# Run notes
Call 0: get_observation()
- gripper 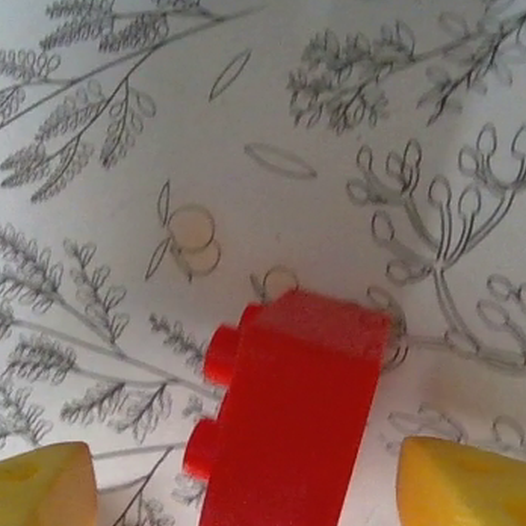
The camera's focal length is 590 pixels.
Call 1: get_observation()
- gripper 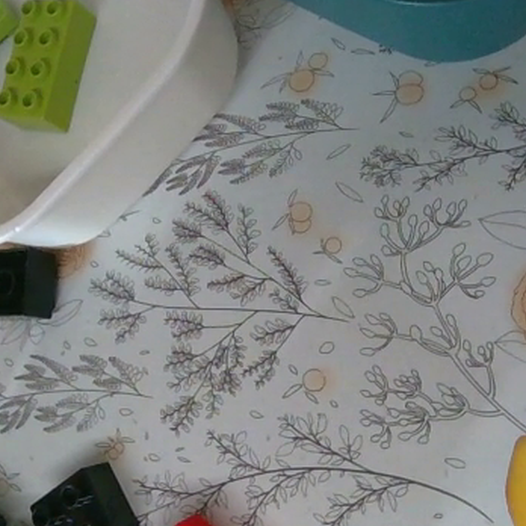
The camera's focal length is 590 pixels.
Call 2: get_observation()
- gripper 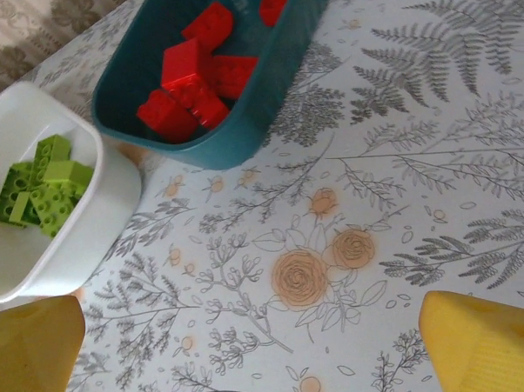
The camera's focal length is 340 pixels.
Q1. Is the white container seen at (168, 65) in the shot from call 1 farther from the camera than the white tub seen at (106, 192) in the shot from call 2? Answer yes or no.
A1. No.

